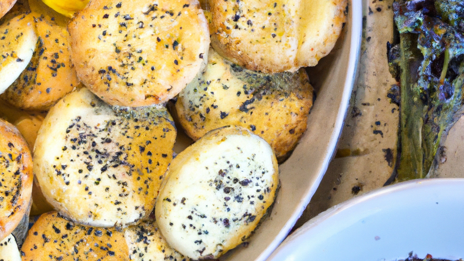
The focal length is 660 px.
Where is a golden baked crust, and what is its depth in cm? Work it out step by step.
Position in the image: (102, 159)
Edge pixels: (33, 158), (170, 160)
Span in pixels = √((170 - 33)² + (160 - 158)²) = 137 px
Real span ≈ 5.0 cm
Distance from the camera = focal length · real span / span in pixels = 660 · 5.0 / 137 = 24.1 cm
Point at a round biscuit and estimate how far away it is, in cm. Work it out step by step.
Position in the image: (138, 41)
Edge pixels: (73, 61), (205, 22)
Span in pixels = √((205 - 73)² + (61 - 22)²) = 138 px
Real span ≈ 4.8 cm
Distance from the camera = focal length · real span / span in pixels = 660 · 4.8 / 138 = 23.0 cm
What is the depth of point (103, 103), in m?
0.241
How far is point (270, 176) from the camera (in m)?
0.239
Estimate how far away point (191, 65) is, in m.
0.230
